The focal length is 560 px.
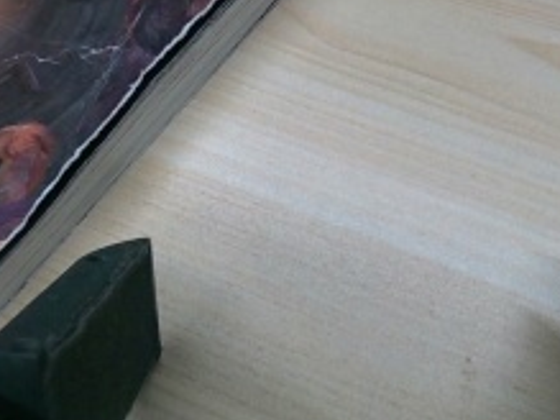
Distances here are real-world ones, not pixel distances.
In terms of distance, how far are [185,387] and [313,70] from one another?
3.16 inches

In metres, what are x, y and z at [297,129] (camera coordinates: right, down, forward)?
(0.004, -0.018, 0.128)

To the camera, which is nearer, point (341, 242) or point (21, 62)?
point (341, 242)

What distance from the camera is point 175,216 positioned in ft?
0.38

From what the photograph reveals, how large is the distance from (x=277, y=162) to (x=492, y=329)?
0.06 m

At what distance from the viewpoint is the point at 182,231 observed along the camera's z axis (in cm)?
11.5

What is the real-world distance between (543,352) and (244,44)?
0.326ft

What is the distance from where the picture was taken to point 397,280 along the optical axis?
0.11 m

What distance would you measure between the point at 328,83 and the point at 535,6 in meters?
0.06

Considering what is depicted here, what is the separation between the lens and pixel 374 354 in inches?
3.87

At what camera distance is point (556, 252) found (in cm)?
10.7

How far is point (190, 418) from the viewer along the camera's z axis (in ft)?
0.31

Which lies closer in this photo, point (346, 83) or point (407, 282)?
point (407, 282)

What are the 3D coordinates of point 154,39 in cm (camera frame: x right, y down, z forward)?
(-2.8, -3.9, 13.1)

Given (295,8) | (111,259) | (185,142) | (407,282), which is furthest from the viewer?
(295,8)

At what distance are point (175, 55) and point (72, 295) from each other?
0.246ft

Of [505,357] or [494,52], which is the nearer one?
[505,357]

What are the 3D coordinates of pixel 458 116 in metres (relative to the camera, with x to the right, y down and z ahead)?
(0.041, -0.021, 0.126)

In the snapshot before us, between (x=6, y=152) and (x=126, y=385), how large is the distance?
6.6cm

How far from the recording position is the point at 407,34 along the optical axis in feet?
0.47

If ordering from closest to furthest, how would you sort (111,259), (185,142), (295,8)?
1. (111,259)
2. (185,142)
3. (295,8)

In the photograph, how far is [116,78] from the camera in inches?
4.97

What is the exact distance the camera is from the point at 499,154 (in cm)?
12.0
